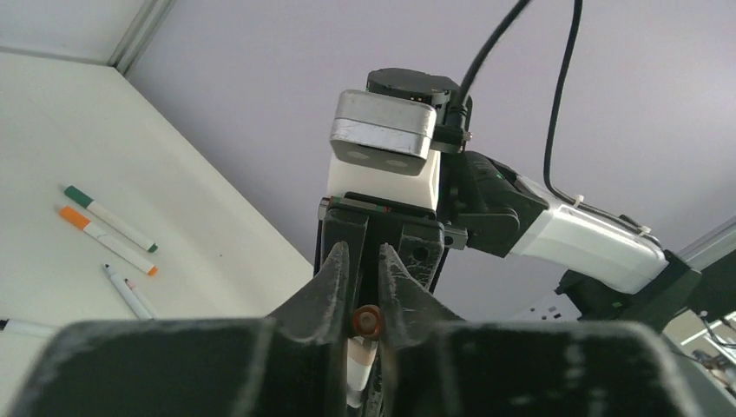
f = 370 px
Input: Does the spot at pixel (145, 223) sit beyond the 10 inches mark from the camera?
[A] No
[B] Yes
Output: [B]
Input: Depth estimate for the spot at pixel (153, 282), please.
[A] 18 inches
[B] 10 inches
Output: [A]
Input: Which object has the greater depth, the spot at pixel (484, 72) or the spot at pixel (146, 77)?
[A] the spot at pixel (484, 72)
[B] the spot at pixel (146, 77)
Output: [B]
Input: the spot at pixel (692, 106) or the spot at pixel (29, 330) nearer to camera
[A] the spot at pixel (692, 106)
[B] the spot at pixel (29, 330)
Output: [B]
